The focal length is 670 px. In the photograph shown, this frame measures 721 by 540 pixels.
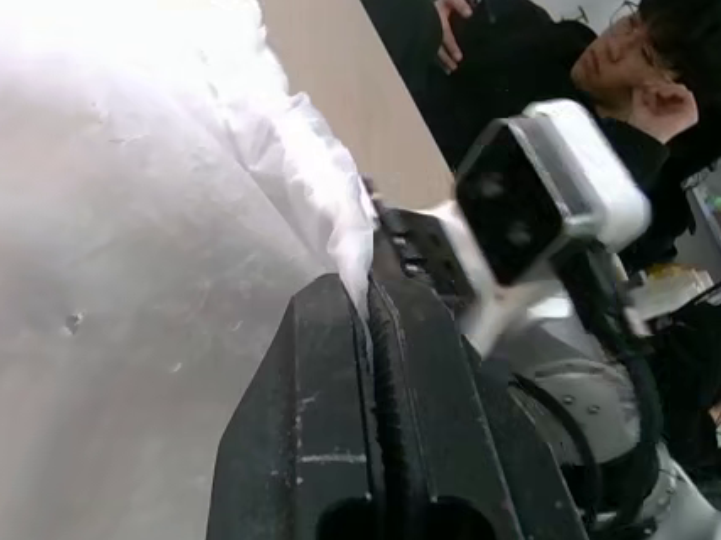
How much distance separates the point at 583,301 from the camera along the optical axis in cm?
19.1

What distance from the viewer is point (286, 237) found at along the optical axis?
0.107 meters

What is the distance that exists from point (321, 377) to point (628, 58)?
1112mm

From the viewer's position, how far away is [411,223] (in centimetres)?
22.3

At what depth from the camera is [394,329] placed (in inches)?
3.01

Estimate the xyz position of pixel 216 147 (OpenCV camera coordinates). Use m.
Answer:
(-0.023, -0.020, 0.107)

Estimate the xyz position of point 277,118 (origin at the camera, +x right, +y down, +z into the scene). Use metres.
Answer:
(-0.014, -0.025, 0.108)

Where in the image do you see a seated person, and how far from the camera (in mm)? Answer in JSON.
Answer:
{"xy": [595, 66], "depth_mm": 1090}

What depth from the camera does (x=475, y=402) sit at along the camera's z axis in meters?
0.069

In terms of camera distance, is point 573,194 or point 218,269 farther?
point 573,194

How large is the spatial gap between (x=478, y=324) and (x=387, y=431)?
15.7 cm

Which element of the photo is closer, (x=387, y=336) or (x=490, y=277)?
(x=387, y=336)

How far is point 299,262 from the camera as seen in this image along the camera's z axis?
4.22 inches

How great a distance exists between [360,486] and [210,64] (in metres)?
0.081

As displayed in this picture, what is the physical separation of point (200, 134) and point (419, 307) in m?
0.050

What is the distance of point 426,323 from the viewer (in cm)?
7.8

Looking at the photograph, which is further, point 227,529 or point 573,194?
point 573,194

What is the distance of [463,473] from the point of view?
6.2cm
